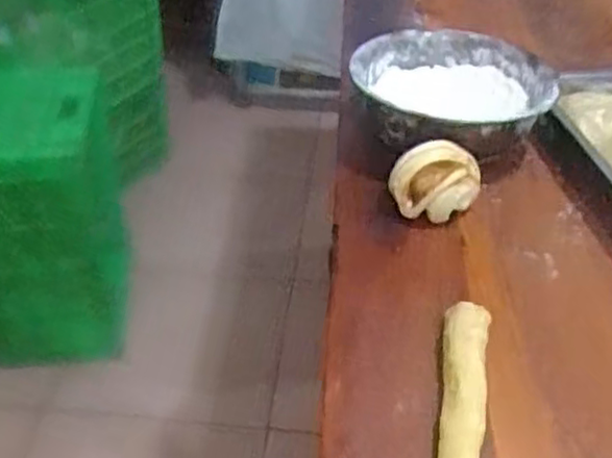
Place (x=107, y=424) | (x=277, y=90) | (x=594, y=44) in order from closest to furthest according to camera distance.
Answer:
(x=594, y=44)
(x=107, y=424)
(x=277, y=90)

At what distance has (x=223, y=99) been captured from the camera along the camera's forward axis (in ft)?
7.666

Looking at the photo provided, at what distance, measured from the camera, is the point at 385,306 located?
0.643 m

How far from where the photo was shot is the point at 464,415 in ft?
1.672

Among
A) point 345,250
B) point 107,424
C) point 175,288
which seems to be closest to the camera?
point 345,250

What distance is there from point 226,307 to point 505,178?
1.043m

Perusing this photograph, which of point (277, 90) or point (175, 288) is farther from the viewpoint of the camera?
point (277, 90)

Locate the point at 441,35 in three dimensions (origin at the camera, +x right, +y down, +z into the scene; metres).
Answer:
(0.173, -0.247, 0.925)

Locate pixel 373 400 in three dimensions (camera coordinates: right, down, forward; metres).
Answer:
(0.051, 0.129, 0.543)

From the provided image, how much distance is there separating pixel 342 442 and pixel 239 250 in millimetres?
1291

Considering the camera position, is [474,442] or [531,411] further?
[531,411]

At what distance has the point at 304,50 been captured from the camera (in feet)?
6.996

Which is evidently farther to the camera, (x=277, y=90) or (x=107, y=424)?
(x=277, y=90)

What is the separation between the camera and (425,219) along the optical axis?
70.9 centimetres

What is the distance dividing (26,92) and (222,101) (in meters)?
0.969

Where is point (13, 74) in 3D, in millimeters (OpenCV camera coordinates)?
(-571, -302, 1405)

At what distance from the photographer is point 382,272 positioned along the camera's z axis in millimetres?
679

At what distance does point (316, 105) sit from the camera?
7.494 ft

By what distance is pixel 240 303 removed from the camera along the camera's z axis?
1.705 meters

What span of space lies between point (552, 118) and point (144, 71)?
1230 millimetres

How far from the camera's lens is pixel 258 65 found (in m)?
2.363

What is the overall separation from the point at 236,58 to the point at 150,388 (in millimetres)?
1277

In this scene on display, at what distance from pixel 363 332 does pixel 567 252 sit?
0.225 meters
